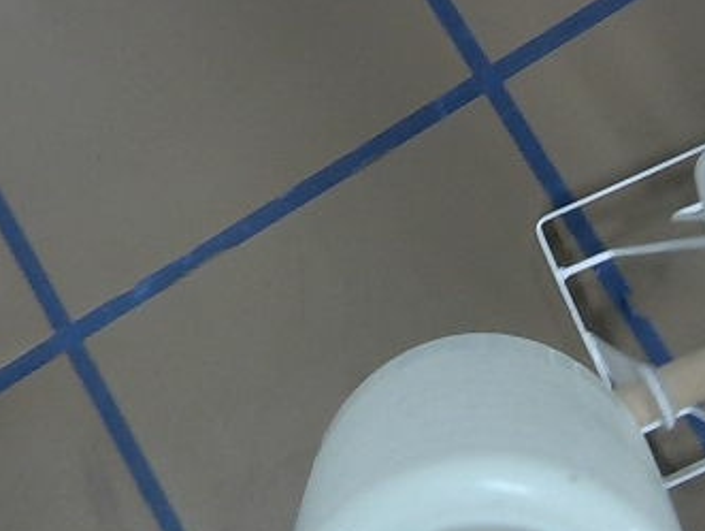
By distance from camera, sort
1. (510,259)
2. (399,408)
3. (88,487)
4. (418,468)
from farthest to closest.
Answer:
(88,487) > (510,259) > (399,408) > (418,468)

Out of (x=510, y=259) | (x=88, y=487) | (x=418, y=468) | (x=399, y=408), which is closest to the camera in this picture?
(x=418, y=468)

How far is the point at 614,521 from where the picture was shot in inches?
5.03

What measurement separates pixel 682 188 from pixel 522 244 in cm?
7.7

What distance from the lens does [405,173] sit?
467mm

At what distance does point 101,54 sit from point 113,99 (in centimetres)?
2.3

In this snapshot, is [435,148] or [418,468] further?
[435,148]

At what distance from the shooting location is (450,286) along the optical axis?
1.520 feet

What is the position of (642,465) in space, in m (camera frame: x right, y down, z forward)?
(0.044, 0.031, 0.151)

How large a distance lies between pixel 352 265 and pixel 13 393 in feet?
0.584

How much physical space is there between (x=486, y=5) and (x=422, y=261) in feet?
0.409

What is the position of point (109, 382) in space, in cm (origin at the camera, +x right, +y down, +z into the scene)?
(-11.7, 5.6, 48.9)

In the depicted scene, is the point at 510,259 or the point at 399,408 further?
the point at 510,259

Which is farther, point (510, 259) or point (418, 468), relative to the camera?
point (510, 259)

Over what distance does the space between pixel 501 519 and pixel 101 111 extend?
40.6 centimetres

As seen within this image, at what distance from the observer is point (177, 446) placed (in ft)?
1.586

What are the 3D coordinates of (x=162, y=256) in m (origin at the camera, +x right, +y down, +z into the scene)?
(-0.091, -0.004, 0.486)

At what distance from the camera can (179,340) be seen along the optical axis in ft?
1.588

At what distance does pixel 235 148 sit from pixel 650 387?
0.260 meters

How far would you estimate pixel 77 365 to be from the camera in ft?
1.613

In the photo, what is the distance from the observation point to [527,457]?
0.432ft

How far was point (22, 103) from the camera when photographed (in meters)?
0.498

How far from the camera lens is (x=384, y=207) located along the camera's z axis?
469mm
